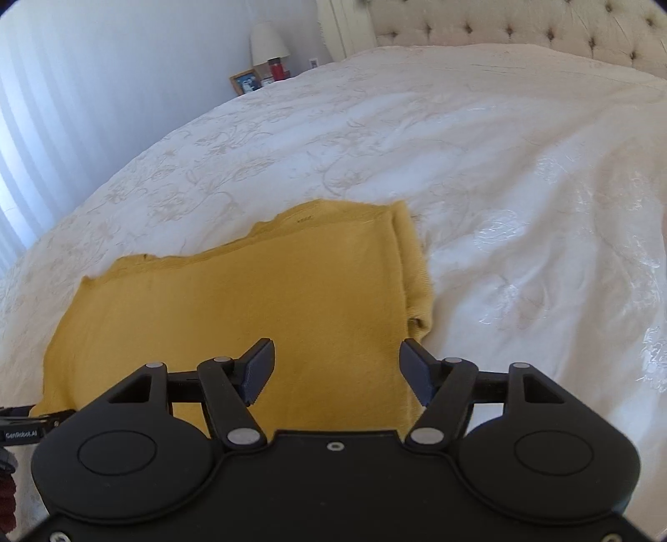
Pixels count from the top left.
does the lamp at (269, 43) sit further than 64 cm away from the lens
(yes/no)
Yes.
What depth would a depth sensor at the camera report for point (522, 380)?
7.4 cm.
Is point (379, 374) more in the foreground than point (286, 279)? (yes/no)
Yes.
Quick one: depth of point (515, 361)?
15.2 cm.
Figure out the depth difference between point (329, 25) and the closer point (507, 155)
74.8 cm.
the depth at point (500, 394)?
8.2 cm.
